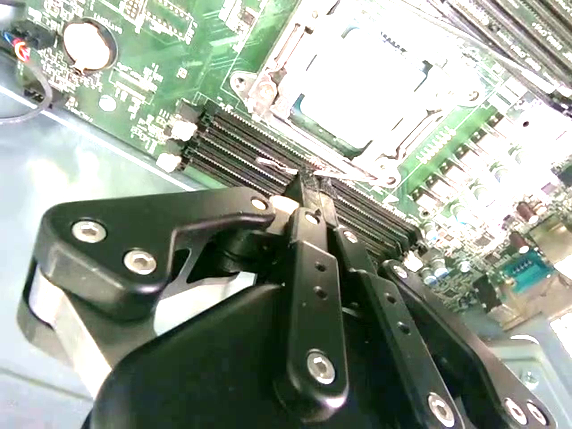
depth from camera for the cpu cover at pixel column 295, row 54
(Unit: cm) 15.3 centimetres.
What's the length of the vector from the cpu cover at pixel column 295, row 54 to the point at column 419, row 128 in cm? Roughly 6.8 centimetres.
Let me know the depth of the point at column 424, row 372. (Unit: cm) The depth is 7.2 centimetres.
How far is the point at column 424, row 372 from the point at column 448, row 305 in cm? 19.9 centimetres or so.
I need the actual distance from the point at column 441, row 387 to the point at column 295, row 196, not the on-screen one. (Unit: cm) Looks like 8.8 centimetres.
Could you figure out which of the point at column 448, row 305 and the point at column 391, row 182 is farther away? The point at column 448, row 305 is more distant.
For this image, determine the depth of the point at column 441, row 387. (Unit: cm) Close to 7.0 centimetres.
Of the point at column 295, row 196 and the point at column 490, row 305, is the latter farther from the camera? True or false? True
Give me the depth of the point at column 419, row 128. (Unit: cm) I'd estimate 17.0 centimetres.
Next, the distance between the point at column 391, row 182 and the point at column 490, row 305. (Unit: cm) 10.2 centimetres
